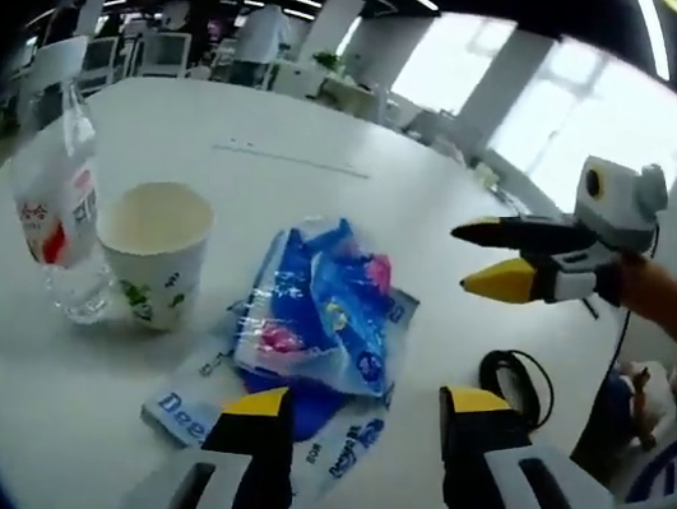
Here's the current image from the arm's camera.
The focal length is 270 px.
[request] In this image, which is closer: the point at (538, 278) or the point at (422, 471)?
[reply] the point at (538, 278)
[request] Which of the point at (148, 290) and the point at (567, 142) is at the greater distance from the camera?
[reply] the point at (567, 142)
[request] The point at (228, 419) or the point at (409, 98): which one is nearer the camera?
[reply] the point at (228, 419)
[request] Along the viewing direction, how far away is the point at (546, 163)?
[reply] 71 in
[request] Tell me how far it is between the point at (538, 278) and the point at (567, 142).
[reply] 102 in
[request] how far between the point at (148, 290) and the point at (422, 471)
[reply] 8 in
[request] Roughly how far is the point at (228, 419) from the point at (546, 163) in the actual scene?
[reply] 106 in
